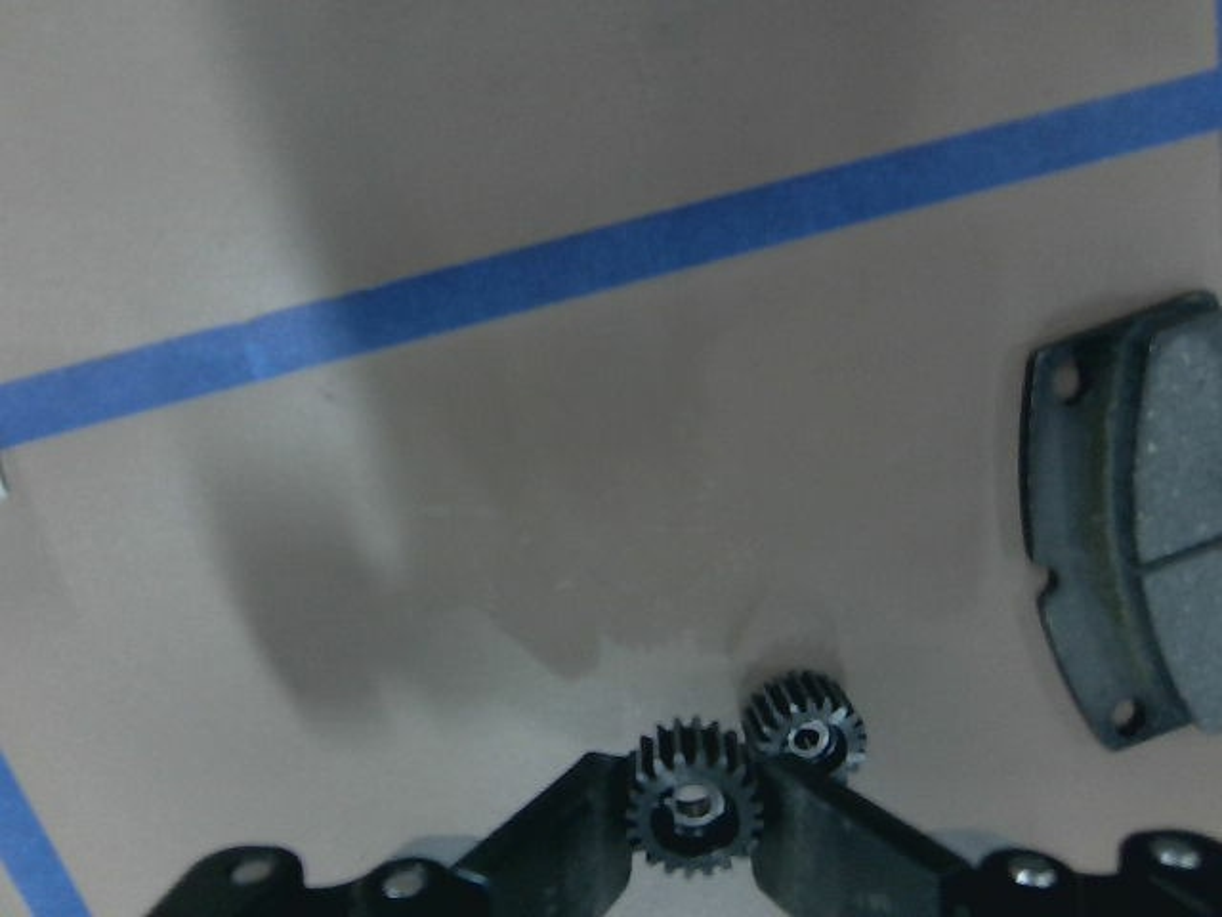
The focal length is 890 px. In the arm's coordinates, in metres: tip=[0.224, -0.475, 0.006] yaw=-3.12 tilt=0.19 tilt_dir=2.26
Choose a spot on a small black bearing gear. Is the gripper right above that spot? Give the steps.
Small black bearing gear: at (694, 801)
Where the gripper would land: (684, 779)
Offset right in the picture ≈ -0.002 m
Offset up in the picture ≈ 0.008 m (measured in the arm's xy plane; from this camera angle, the point appears below the landing spot)
Picture right, in the arm's axes = (cos(yaw), sin(yaw)) = (cos(-3.12), sin(-3.12)) = (-1.000, -0.022)
Picture up, in the arm's axes = (-sin(yaw), cos(yaw)) = (0.022, -1.000)
Move = offset right × picture right + offset up × picture up = -0.002 × (-1.000, -0.022) + 0.008 × (0.022, -1.000) = (0.002, -0.008) m
Goal = tip + move = (0.224, -0.475) + (0.002, -0.008) = (0.226, -0.483) m
Distance to move = √(0.002² + (-0.008)²) = 0.008 m
Lined up (within 0.02 m)? 0.008 < 0.02, so yes
